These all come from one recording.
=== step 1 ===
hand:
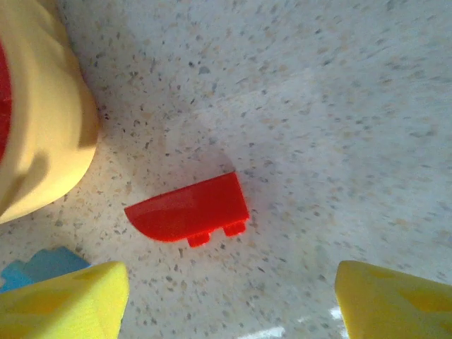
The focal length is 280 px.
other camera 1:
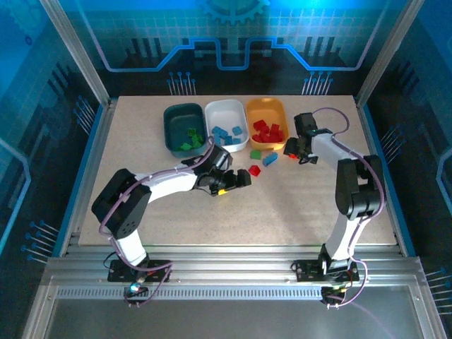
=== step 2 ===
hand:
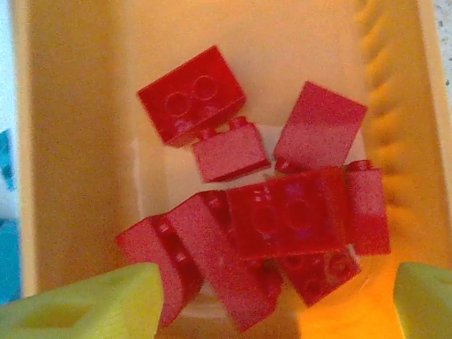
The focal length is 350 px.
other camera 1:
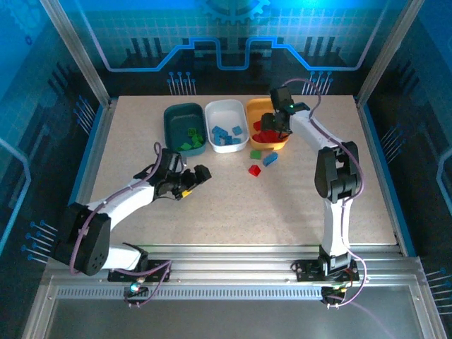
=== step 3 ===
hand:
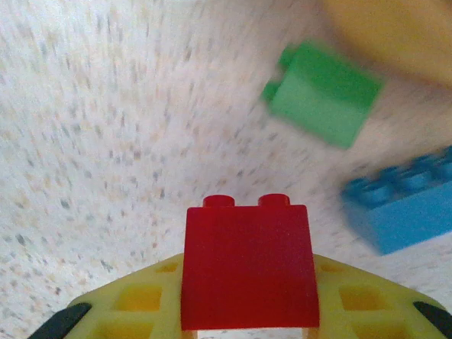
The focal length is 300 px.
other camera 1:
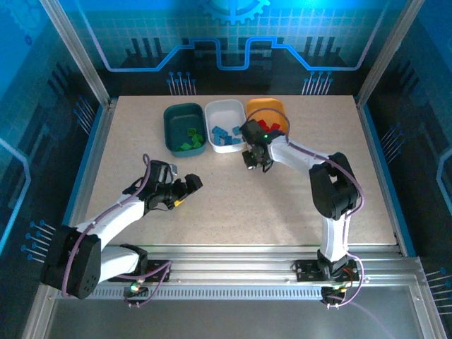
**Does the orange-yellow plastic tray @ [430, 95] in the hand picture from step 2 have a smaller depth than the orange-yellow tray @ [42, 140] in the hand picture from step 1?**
no

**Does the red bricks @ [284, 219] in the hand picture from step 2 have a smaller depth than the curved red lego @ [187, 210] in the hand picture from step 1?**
no

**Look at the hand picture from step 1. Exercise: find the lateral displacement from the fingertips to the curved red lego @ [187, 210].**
left: 1.7 cm

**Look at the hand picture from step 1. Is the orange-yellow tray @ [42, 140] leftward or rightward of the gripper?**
left

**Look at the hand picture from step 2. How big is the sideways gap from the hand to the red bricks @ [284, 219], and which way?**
right: 0.4 cm

